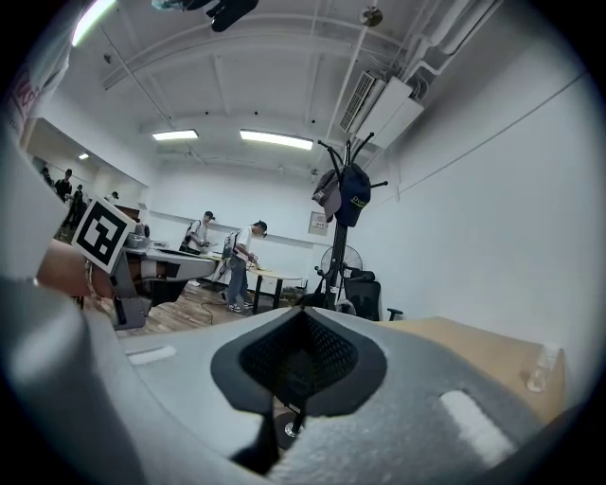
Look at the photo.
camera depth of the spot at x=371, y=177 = 2.42 meters
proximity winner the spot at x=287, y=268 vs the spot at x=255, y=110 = the spot at x=255, y=110
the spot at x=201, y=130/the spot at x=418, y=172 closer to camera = the spot at x=418, y=172
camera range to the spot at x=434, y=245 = 1.06 meters
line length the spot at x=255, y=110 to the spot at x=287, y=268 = 3.18 meters
